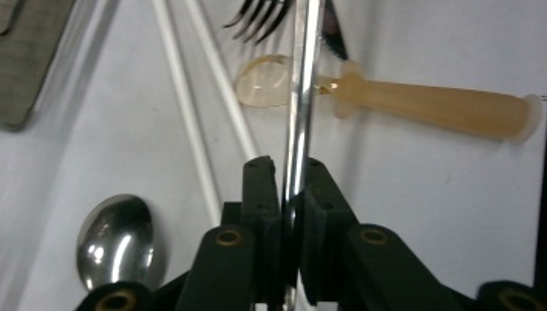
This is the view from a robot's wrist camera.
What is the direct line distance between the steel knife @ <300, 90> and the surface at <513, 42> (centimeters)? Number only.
13.8
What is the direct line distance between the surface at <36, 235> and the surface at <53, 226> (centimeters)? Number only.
0.9
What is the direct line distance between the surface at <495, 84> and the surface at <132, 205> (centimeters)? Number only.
17.7
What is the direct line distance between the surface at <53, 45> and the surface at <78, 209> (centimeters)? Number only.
8.9
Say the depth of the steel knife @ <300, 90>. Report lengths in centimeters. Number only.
8.5
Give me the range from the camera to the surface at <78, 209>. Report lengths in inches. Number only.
6.2
